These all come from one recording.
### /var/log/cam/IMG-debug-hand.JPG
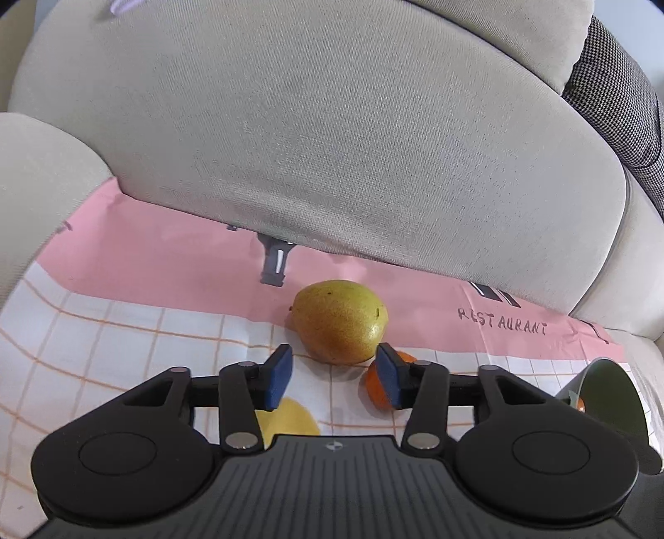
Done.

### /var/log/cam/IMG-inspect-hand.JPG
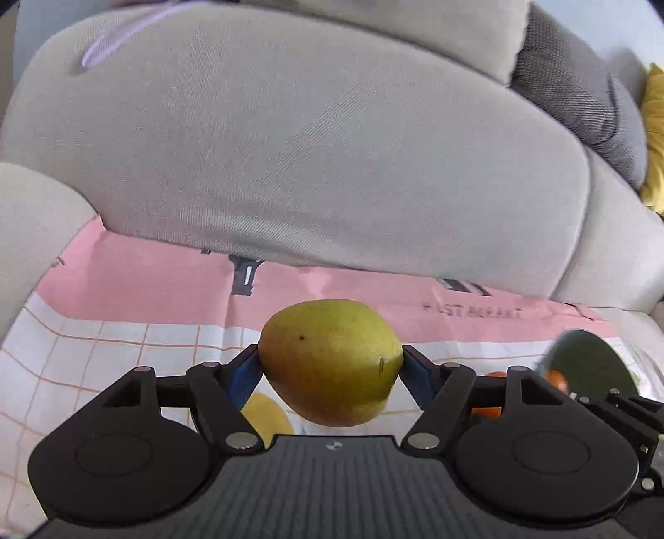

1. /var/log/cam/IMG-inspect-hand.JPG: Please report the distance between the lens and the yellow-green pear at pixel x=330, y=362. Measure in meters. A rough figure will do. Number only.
0.11
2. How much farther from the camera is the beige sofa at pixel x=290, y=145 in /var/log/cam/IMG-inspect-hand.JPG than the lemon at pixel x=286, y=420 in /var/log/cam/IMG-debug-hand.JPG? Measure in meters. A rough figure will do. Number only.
0.12
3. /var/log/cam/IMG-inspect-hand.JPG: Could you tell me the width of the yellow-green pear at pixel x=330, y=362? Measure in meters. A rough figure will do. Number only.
0.06
